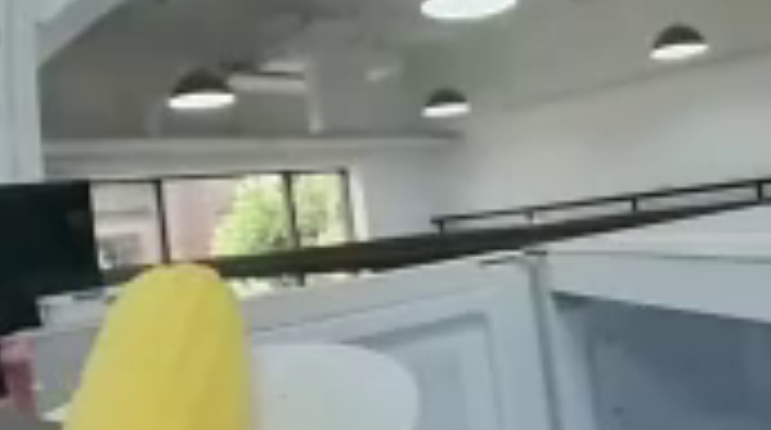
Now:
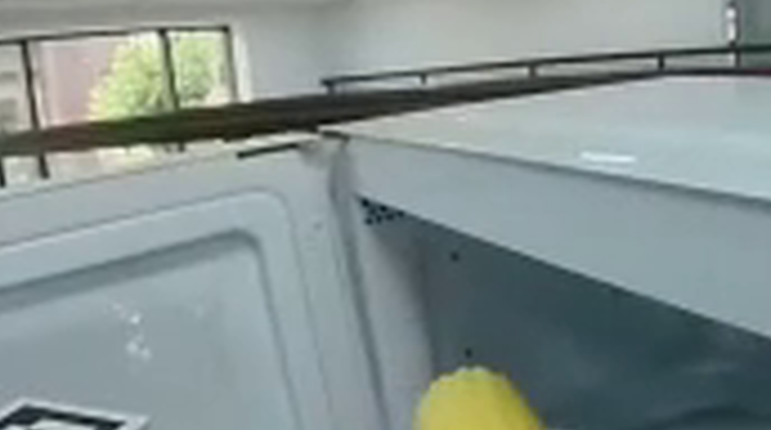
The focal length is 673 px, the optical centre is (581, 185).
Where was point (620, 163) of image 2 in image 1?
[722, 249]
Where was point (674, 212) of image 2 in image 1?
[749, 269]
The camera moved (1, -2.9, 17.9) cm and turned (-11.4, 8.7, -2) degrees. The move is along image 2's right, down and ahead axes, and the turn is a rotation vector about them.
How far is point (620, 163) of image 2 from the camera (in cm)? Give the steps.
Match in image 1: (722, 249)
Lens distortion: small
Without the rotation = (722, 249) rotated by (11.4, -8.7, 2) degrees = (618, 118)
Disparity in y = 118 − 163 = -45 px
Pixels from centre = 118 − 185 = -67 px
Depth = (focal length × move down − pixels from centre × move ahead) / disparity = (673 × (-2.9) − (-67) × 17.9) / (-45) = (-1951.7 − (-1199.3)) / (-45) = -752.4 / (-45) = 16.7 cm
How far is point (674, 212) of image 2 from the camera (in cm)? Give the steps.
Match in image 1: (749, 269)
Lens distortion: small
Without the rotation = (749, 269) rotated by (11.4, -8.7, 2) degrees = (642, 138)
Disparity in y = 138 − 212 = -74 px
Pixels from centre = 138 − 185 = -47 px
Depth = (focal length × move down − pixels from centre × move ahead) / disparity = (673 × (-2.9) − (-47) × 17.9) / (-74) = (-1951.7 − (-841.3)) / (-74) = -1110.4 / (-74) = 15.0 cm
